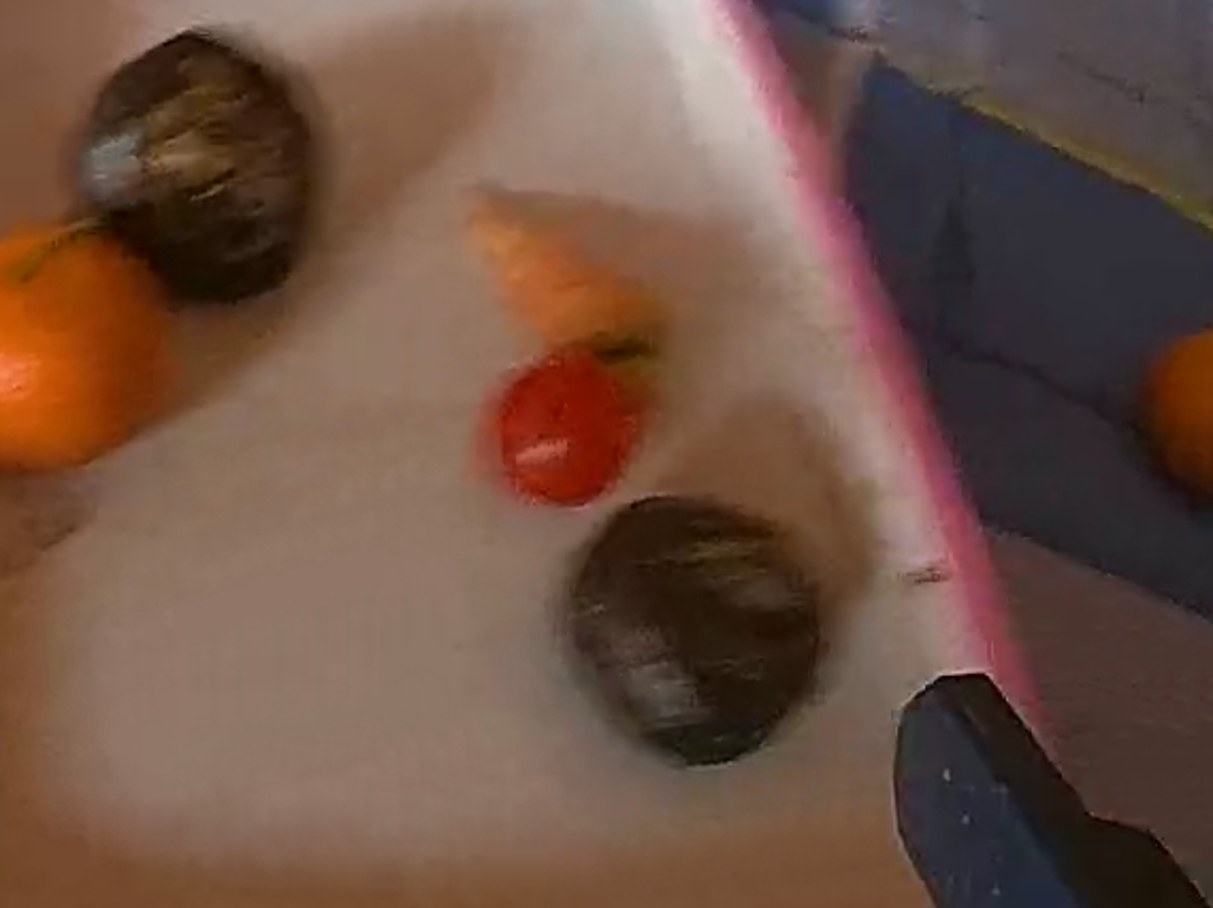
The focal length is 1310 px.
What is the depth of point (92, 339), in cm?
19.7
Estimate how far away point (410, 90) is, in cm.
30.3
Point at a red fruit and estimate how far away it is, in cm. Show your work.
Position in the image: (568, 429)
Edges: (526, 499), (598, 356)
Size in pixels = sqrt((598 - 526)**2 + (499 - 356)**2) = 160 px
Actual size ~ 2.6 cm
Depth = focal length * actual size / size in pixels = 1310 * 2.6 / 160 = 21.3 cm
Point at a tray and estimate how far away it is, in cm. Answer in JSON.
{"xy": [661, 114], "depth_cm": 31.2}
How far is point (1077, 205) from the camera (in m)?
0.332
